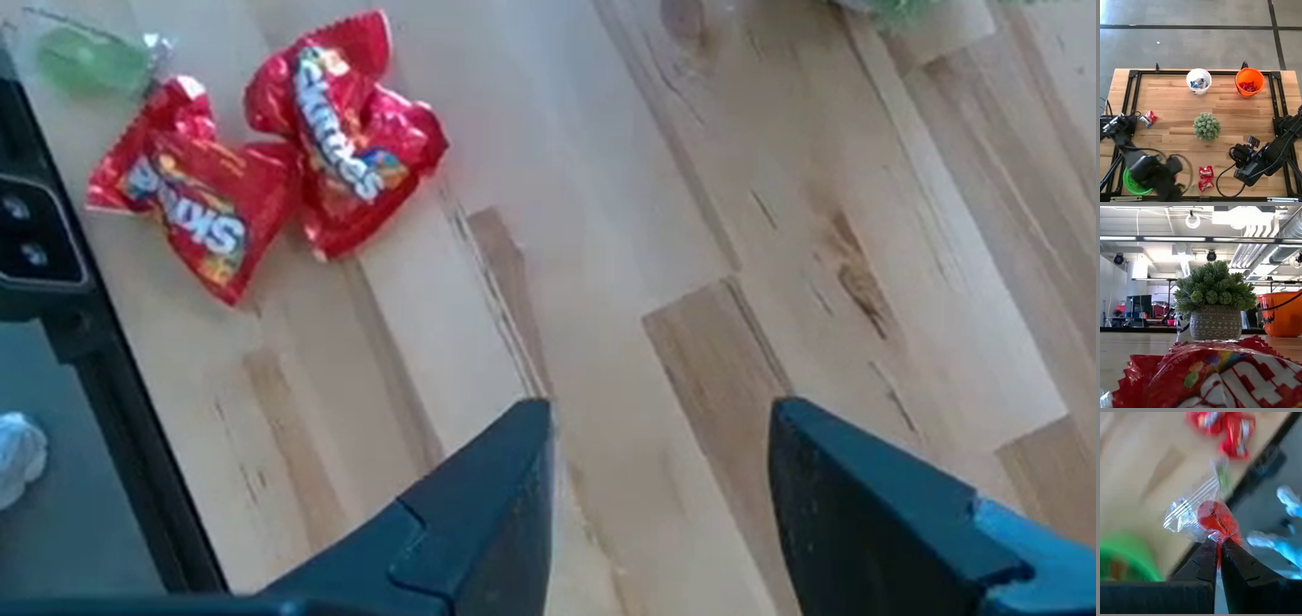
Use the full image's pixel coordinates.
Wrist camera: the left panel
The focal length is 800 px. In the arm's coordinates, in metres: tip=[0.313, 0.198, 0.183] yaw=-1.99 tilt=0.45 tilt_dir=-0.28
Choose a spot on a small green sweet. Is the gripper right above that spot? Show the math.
Small green sweet: pixel (89, 55)
Where the gripper would land: (661, 385)
Error right in the image ≈ -0.220 m
Error up in the image ≈ 0.128 m
Image right, in the arm's axes = (cos(yaw), sin(yaw)) = (cos(-1.99), sin(-1.99)) = (-0.407, -0.913)
Image up, in the arm's axes = (-sin(yaw), cos(yaw)) = (0.913, -0.407)
Move = error right × image right + error up × image up = -0.220 × (-0.407, -0.913) + 0.128 × (0.913, -0.407) = (0.206, 0.149) m
Target = tip + move = (0.313, 0.198) + (0.206, 0.149) = (0.519, 0.347) m
Length of the move = √(0.206² + 0.149²) = 0.254 m
Lined up (within 0.02 m)? 0.254 ≥ 0.02, so no
